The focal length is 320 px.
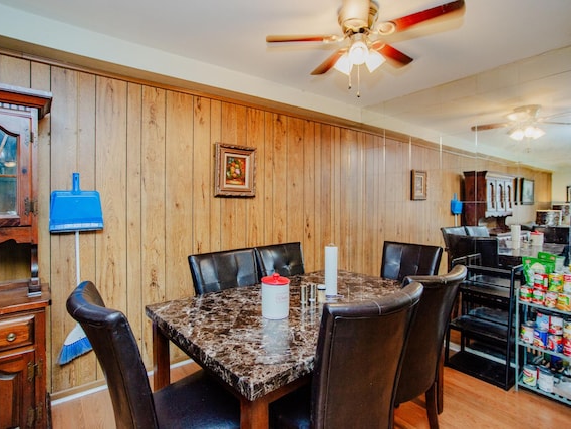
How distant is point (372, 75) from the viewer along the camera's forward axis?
2874 mm

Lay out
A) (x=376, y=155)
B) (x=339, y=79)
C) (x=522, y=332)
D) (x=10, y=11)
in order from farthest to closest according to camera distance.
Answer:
1. (x=376, y=155)
2. (x=339, y=79)
3. (x=522, y=332)
4. (x=10, y=11)

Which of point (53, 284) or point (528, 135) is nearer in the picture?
point (53, 284)

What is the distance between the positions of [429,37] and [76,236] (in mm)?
2691

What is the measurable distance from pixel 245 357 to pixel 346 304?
412mm

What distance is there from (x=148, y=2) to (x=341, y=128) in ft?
7.97

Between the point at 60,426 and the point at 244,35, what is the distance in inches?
105

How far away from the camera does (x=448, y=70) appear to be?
275 centimetres

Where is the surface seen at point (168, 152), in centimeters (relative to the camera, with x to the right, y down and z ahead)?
(-92, -49, 253)

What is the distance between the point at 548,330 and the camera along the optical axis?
2.15 metres

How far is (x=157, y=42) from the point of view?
7.38ft

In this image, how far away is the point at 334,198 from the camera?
3.69m

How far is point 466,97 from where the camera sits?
2901 mm

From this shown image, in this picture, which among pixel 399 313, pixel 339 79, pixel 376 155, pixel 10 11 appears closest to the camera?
pixel 399 313

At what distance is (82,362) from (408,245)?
8.07ft

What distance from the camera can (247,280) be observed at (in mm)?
2183

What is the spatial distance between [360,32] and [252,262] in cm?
152

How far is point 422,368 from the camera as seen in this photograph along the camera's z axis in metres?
1.51

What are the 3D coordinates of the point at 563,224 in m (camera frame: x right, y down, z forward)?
(1.96, 0.07, 2.31)

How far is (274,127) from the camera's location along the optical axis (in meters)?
3.18

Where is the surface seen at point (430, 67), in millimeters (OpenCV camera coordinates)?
(1189, -1207, 2687)

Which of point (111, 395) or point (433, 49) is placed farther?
point (433, 49)

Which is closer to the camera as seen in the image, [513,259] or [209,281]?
[209,281]
